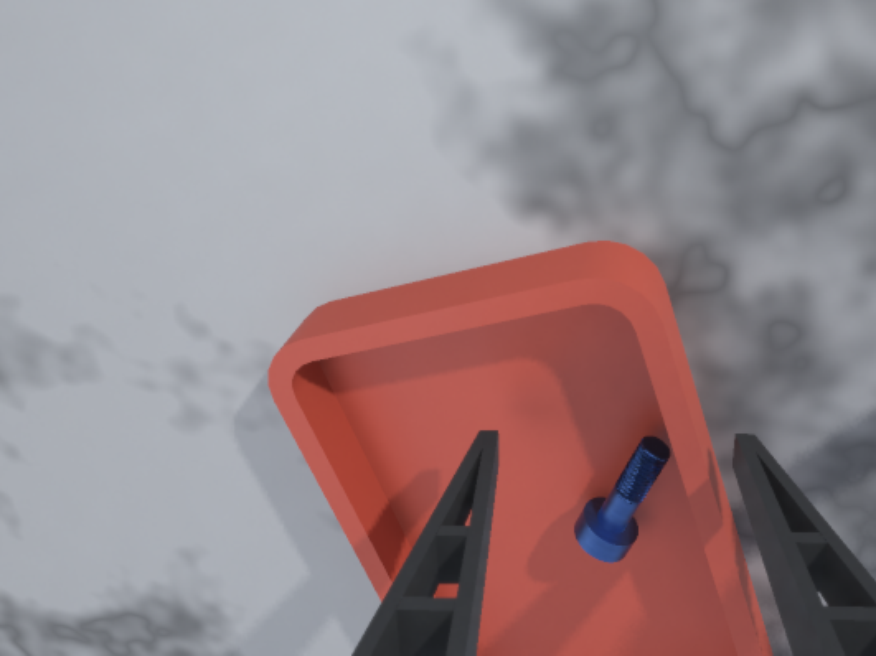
Say whether the arm needs to shift left or right to align with the tray at x=550, y=447.
A. left
B. right
A. left
How far am I from the spot at x=12, y=254, measured at the fingertips?
A. 12 centimeters
B. 22 centimeters
A. 12 centimeters
If you want to line up with the spot at x=528, y=389, is it a left or a right move?
A. right
B. left
B. left
Is the bolt at x=612, y=516 less than 3 centimeters from the gripper's fingertips?
A. Yes
B. No
A. Yes
